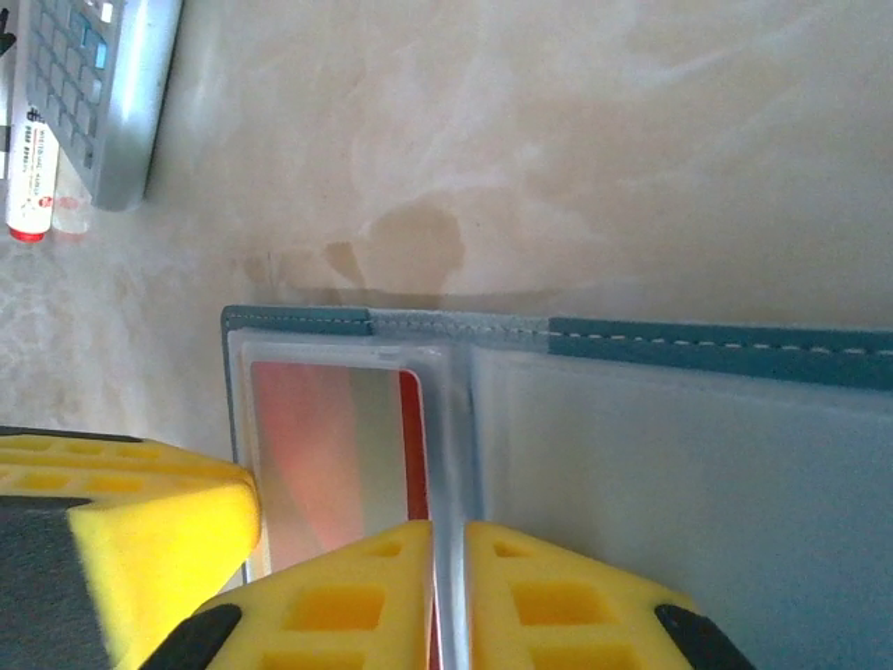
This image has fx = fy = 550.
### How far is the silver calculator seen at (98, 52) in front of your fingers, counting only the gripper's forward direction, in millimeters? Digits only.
106

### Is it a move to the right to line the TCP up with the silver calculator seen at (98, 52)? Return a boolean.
False

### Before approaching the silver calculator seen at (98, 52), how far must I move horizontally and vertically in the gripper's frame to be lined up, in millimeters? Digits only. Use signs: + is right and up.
-99, 79

